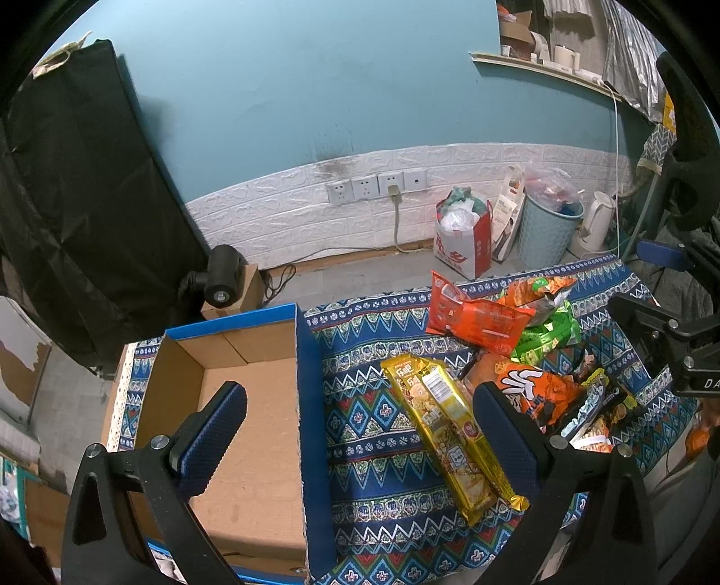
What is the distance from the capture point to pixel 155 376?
0.295 metres

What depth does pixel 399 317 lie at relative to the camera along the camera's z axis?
40.3 centimetres

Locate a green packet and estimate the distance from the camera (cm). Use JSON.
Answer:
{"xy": [546, 335], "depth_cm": 30.6}

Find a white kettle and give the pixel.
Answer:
(593, 224)

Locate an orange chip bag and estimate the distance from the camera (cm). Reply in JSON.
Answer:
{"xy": [535, 386], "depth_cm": 23.7}

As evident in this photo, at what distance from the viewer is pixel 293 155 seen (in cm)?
73.9

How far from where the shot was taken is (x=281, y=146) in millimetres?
710

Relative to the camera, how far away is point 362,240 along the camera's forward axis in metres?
1.014

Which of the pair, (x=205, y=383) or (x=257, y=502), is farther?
(x=205, y=383)

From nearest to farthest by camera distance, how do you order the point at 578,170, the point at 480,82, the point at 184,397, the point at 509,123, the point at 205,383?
the point at 184,397 < the point at 205,383 < the point at 480,82 < the point at 509,123 < the point at 578,170

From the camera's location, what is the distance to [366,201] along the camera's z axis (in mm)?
889

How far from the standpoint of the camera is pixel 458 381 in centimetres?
28.0

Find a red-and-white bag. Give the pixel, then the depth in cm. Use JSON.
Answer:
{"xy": [463, 243], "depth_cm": 77.0}

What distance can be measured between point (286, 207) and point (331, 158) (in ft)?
0.748

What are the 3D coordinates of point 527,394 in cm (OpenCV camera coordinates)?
(17.1, 9.3, 23.1)

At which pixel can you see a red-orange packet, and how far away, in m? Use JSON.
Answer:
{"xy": [473, 322], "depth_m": 0.315}

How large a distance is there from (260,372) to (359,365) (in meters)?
0.156

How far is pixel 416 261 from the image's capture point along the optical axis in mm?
1012

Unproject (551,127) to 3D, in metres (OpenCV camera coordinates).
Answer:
(0.696, -0.632, 0.653)

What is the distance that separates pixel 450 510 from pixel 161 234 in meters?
0.931

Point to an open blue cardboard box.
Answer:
(311, 396)

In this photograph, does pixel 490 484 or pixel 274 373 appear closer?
pixel 490 484

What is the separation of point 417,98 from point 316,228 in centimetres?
56.2
